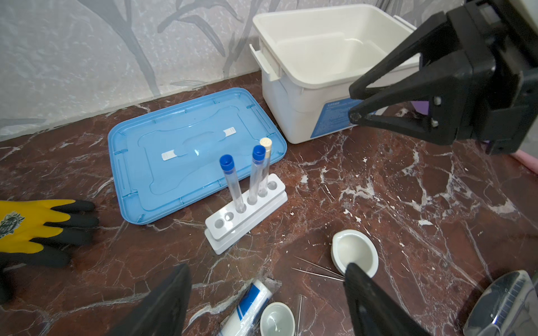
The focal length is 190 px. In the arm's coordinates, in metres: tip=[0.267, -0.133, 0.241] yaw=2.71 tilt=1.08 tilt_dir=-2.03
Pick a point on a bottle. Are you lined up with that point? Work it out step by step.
Bottle: pixel (253, 302)
Going straight down, the gripper lands at: (258, 298)
Error right in the image ≈ -0.006 m
Error up in the image ≈ -0.005 m
Image right, in the arm's axes = (cos(yaw), sin(yaw)) = (cos(2.71), sin(2.71)) = (-0.908, 0.418)
Image up, in the arm's axes = (-sin(yaw), cos(yaw)) = (-0.418, -0.908)
Move = error right × image right + error up × image up = -0.006 × (-0.908, 0.418) + (-0.005) × (-0.418, -0.908) = (0.008, 0.002) m
Target = tip + move = (0.267, -0.133) + (0.008, 0.002) = (0.275, -0.131) m
Length of the move = √(0.008² + 0.002²) = 0.008 m
Lined up (within 0.02 m)? 0.008 < 0.02, so yes
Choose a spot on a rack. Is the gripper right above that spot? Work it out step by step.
Rack: pixel (230, 232)
Going straight down, the gripper lands at: (258, 298)
Error right in the image ≈ -0.045 m
Error up in the image ≈ 0.079 m
Image right, in the arm's axes = (cos(yaw), sin(yaw)) = (cos(2.71), sin(2.71)) = (-0.908, 0.418)
Image up, in the arm's axes = (-sin(yaw), cos(yaw)) = (-0.418, -0.908)
Move = error right × image right + error up × image up = -0.045 × (-0.908, 0.418) + 0.079 × (-0.418, -0.908) = (0.008, -0.091) m
Target = tip + move = (0.267, -0.133) + (0.008, -0.091) = (0.275, -0.224) m
Length of the move = √(0.008² + (-0.091)²) = 0.091 m
Lined up (within 0.02 m)? 0.091 ≥ 0.02, so no
